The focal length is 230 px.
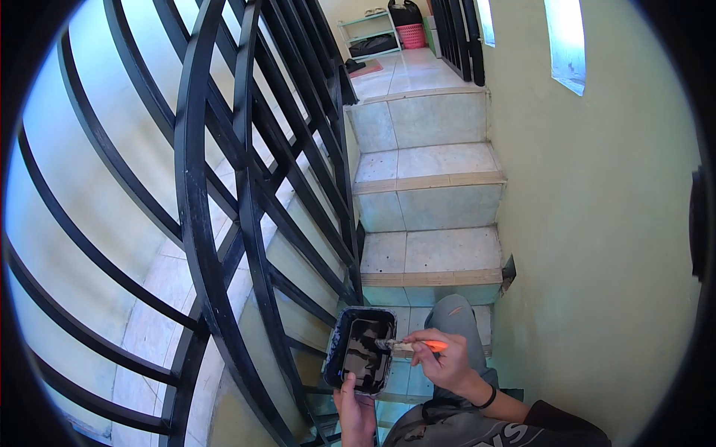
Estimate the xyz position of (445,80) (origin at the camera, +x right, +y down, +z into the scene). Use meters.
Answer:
(0.395, -0.647, 0.825)

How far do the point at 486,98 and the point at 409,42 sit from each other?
1.60m

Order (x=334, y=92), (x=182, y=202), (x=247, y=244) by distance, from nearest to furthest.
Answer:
(x=182, y=202)
(x=247, y=244)
(x=334, y=92)

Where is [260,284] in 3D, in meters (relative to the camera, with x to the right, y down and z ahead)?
(-0.180, 0.110, 0.387)

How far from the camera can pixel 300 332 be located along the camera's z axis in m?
0.54

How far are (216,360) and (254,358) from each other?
8.6 cm

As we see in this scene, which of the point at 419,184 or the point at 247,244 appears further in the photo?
the point at 419,184

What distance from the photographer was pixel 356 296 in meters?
0.78

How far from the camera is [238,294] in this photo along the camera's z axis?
0.40 metres

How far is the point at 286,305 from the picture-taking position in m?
0.50

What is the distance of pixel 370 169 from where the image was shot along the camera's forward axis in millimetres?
960

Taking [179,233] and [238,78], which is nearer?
[179,233]

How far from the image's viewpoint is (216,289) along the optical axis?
0.28 metres

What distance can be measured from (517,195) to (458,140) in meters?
0.41

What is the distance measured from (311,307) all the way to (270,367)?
7.23 inches

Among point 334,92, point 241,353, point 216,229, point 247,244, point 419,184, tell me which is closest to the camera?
point 241,353

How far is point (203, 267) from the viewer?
0.26m

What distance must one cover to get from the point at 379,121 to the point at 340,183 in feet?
1.23

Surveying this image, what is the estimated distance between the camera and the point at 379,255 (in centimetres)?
100.3

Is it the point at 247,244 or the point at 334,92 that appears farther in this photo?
the point at 334,92

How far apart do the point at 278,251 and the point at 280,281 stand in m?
0.09

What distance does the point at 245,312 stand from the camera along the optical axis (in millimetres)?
377

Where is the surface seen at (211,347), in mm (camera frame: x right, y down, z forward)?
(-275, 232, 320)
